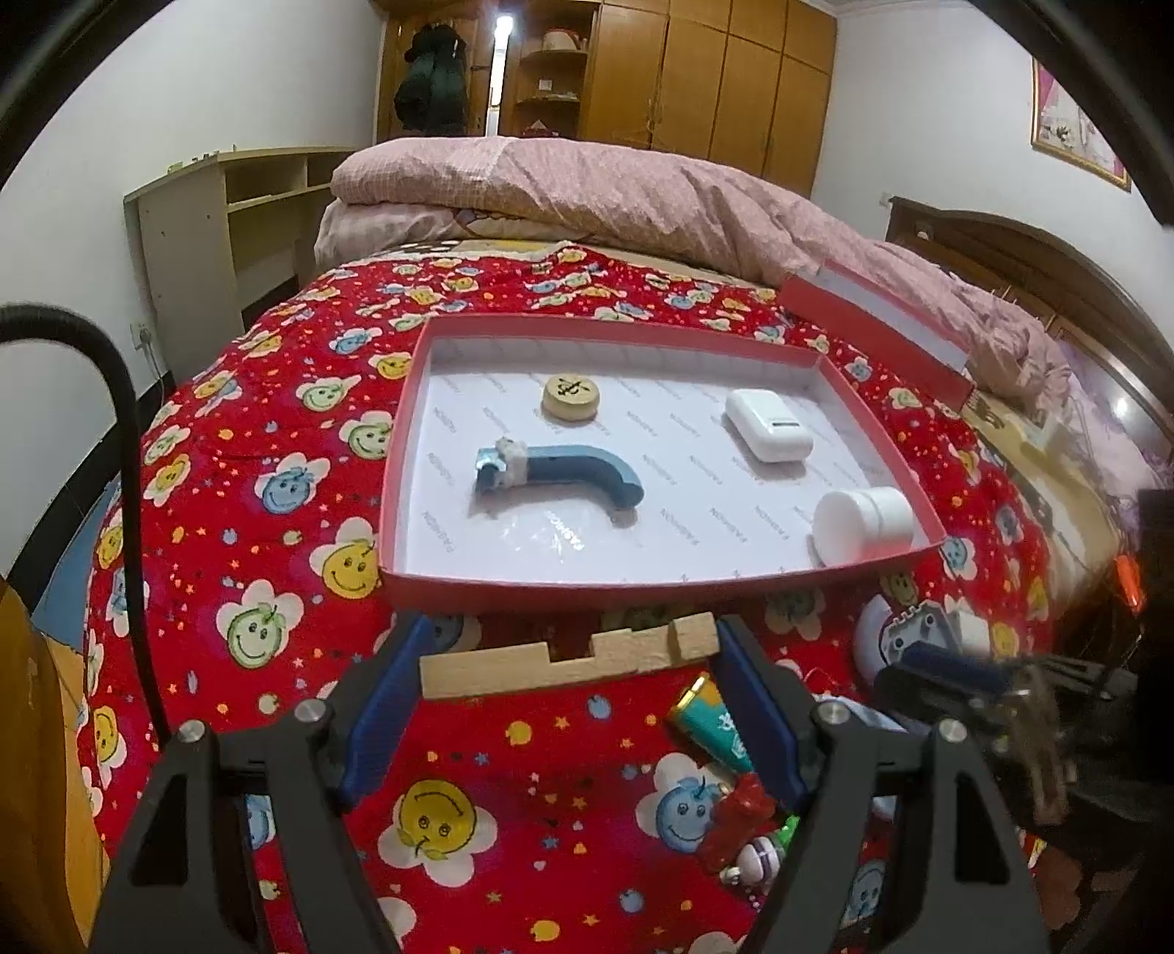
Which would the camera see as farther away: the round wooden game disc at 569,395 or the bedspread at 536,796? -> the round wooden game disc
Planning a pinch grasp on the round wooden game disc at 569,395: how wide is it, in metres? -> about 0.03 metres
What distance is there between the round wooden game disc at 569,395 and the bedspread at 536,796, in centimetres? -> about 19 centimetres
